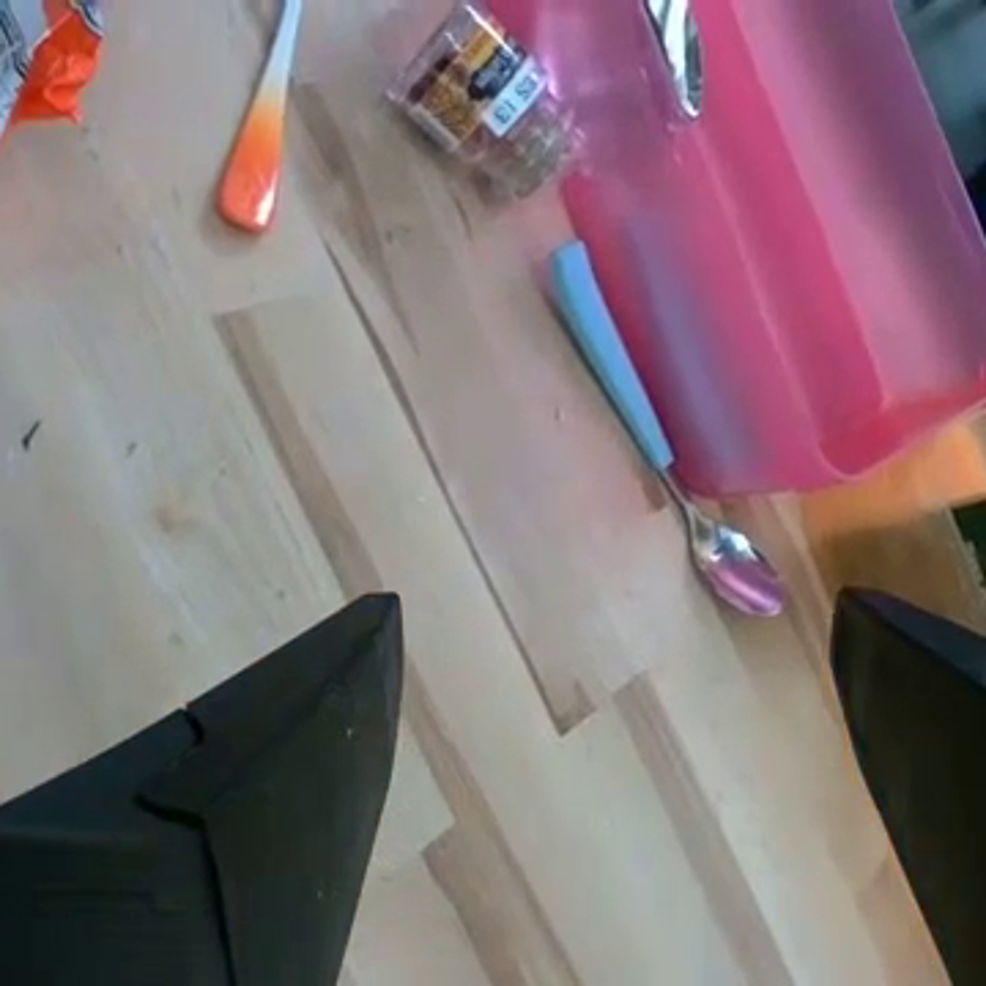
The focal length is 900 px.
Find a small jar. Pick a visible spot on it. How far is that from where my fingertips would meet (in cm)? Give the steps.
Where the fingertips would meet: at (642, 638), depth ≈ 10.9 cm
Small jar: at (469, 91), depth ≈ 27.4 cm
Forward = object depth − fingertip depth = 27.4 − 10.9 = 16.5 cm
Right of the fingertips ≈ -3.7 cm
Down from the fingertips ≈ -14.0 cm
Total distance = √(forward² + right² + down²) = √(16.5² + (-3.7)² + (-14.0)²) = 22.0 cm
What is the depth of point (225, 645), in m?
0.223
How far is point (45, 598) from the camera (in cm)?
20.1
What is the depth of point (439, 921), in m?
0.241
